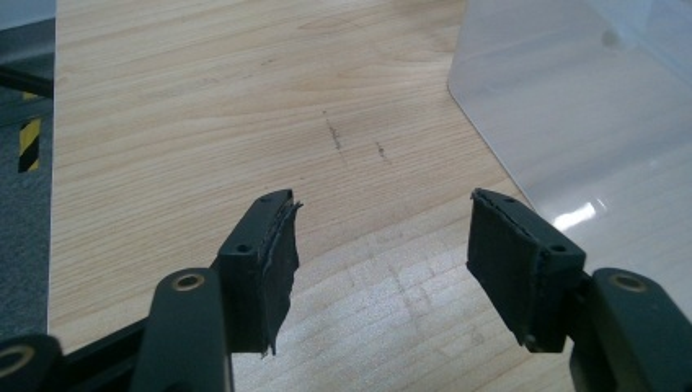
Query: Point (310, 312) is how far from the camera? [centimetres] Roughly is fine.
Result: 15 cm
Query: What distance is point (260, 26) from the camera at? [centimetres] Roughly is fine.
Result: 25 cm
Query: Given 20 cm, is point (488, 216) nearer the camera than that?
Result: Yes
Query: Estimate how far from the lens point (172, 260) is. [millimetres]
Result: 165 mm
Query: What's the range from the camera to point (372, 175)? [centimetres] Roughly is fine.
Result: 19 cm
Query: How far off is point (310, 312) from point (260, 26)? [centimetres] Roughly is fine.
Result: 20 cm
